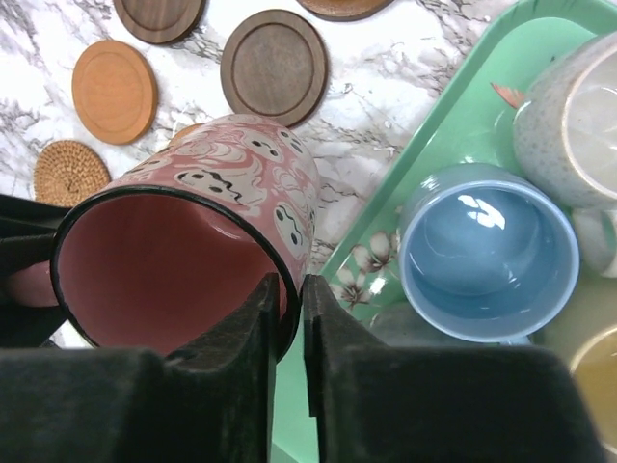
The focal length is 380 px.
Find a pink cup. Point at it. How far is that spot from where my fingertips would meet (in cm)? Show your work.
Where the fingertips would meet: at (292, 279), depth: about 14.9 cm
Pink cup: at (166, 251), depth: about 18.5 cm
Ahead = object depth - fingertip depth = 18.5 - 14.9 = 3.6 cm
Right of the fingertips: about -6.4 cm
Down from the fingertips: about -0.9 cm
Total distance = sqrt(ahead^2 + right^2 + down^2) = sqrt(3.6^2 + (-6.4)^2 + (-0.9)^2) = 7.4 cm
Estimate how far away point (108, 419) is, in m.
0.03
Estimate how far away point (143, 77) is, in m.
0.33
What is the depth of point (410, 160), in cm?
28.2
